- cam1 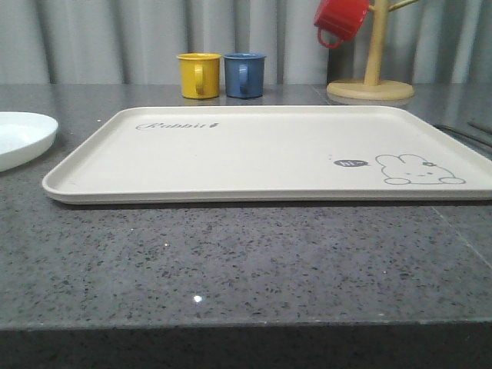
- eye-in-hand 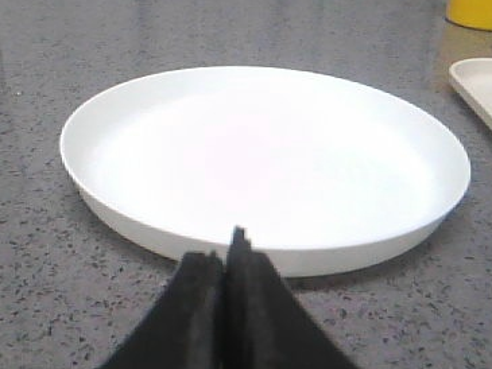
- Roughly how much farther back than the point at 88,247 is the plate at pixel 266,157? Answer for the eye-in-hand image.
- 7 centimetres.
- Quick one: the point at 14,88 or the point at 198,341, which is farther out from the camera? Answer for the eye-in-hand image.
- That would be the point at 14,88.
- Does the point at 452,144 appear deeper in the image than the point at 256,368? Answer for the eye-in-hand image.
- Yes
